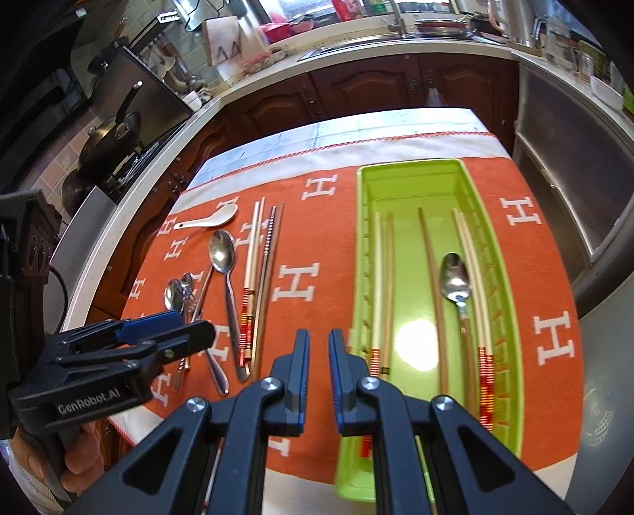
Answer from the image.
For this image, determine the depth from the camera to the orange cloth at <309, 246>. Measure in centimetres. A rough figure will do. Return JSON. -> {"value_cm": 28}
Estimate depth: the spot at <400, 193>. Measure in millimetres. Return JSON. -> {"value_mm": 259}
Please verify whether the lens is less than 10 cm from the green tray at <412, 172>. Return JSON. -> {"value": false}
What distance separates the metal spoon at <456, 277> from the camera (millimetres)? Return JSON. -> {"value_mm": 185}
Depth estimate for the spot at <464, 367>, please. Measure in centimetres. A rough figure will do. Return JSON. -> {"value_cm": 15}
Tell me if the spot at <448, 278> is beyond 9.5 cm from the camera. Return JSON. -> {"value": true}
